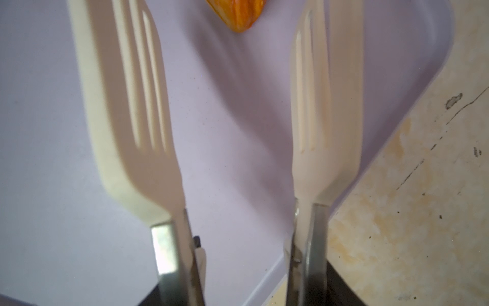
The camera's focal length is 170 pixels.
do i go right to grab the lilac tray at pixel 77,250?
Nope

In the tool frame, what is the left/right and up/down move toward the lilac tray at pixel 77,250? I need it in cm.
12.6 left and 3.3 down

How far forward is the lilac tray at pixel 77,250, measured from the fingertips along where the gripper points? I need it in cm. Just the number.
2.2

